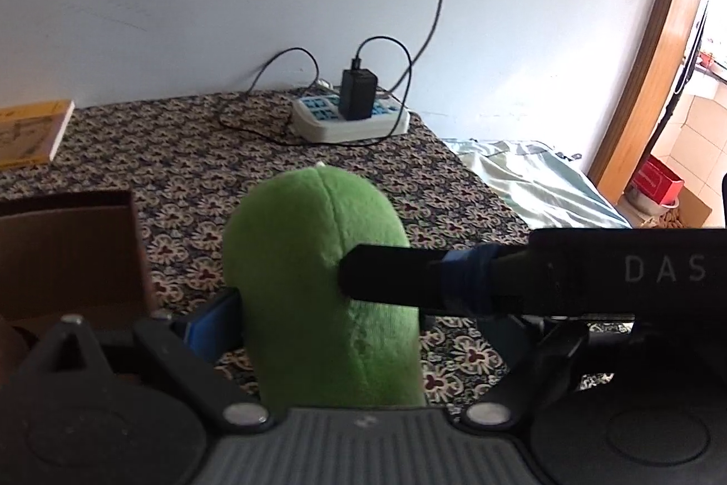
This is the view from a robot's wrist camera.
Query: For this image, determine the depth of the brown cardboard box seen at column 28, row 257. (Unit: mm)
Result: The brown cardboard box seen at column 28, row 257 sits about 236 millimetres away.
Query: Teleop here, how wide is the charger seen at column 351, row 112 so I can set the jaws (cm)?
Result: 4.9 centimetres, roughly.
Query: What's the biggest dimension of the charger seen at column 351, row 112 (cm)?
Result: around 7.3 centimetres
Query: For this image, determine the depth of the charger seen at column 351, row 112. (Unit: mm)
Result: Looks like 567 millimetres.
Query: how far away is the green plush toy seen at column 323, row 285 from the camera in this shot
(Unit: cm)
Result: Maybe 12.5 centimetres.
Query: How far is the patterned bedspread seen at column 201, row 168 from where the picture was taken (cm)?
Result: About 48.2 centimetres.
